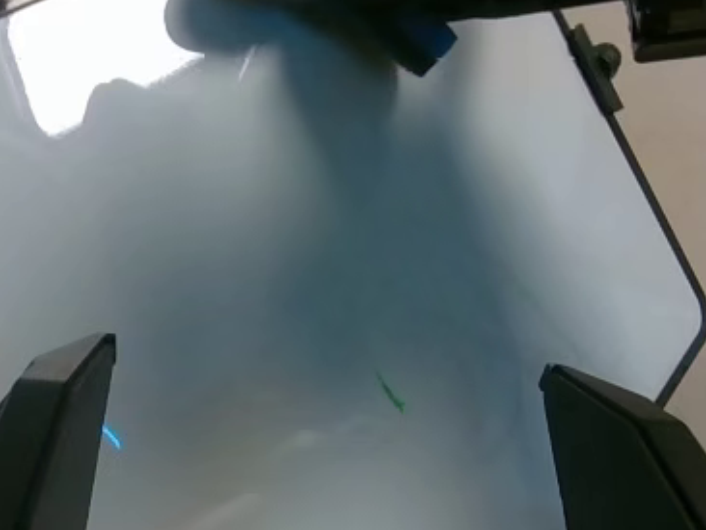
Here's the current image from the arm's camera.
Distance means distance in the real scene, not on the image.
direct distance point (81, 253)–point (577, 397):
0.122 meters
sensor-to-point (226, 241) distance:
0.209 meters
3D dist point (620, 417) to point (328, 103):
0.159 meters
point (81, 253) camera depth:
0.182 meters
depth of point (218, 174):
0.211 meters
